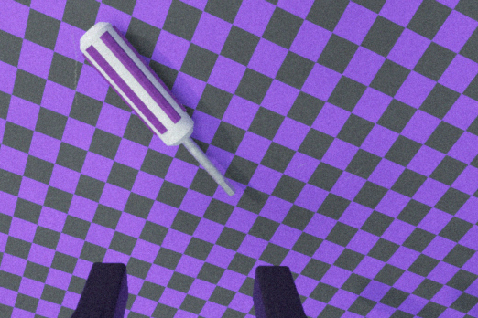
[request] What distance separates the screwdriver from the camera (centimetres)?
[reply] The camera is 16.5 cm from the screwdriver.
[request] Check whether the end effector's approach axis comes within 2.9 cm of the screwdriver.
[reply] Nope
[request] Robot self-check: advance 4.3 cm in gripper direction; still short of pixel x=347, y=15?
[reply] Yep
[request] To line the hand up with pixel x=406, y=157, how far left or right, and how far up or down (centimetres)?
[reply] Roughly 11.3 cm to the right and 0.8 cm up.
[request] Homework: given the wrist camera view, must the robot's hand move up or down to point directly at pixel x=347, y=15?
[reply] Camera frame says up.
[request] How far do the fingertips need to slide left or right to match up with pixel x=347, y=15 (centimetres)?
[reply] 7.0 cm to the right or so.
